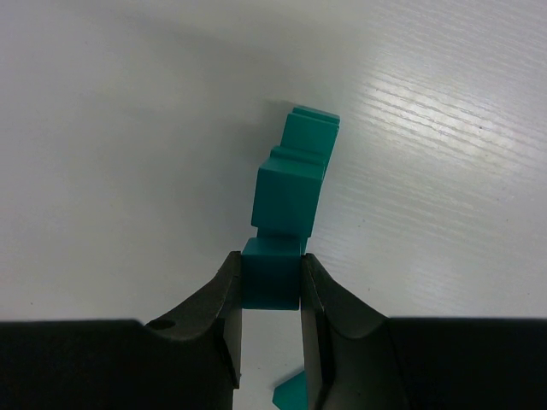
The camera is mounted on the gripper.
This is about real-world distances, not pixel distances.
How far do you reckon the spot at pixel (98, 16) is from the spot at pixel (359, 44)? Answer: Roughly 149 mm
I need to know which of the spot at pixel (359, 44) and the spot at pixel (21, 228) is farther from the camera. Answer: The spot at pixel (21, 228)
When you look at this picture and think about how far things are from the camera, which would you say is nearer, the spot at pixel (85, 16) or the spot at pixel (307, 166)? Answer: The spot at pixel (307, 166)
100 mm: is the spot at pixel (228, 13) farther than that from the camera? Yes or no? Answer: Yes
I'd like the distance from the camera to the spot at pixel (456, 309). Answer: Roughly 217 mm
